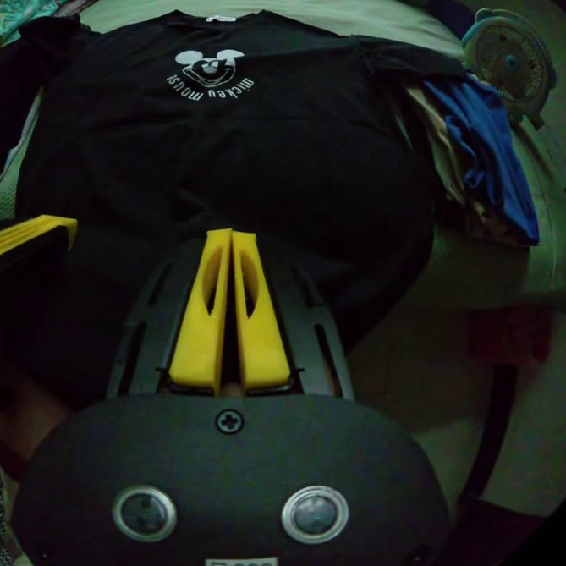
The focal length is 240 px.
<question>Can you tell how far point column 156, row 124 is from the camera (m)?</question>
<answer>Its depth is about 0.209 m.</answer>
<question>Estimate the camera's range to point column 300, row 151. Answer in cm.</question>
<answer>23.0 cm from the camera.</answer>
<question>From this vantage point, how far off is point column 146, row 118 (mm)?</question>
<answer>It's 207 mm away.</answer>
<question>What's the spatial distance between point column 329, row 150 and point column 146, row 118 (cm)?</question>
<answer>I get 22.4 cm.</answer>
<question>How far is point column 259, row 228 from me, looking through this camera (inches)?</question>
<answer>It's about 8.4 in away.</answer>
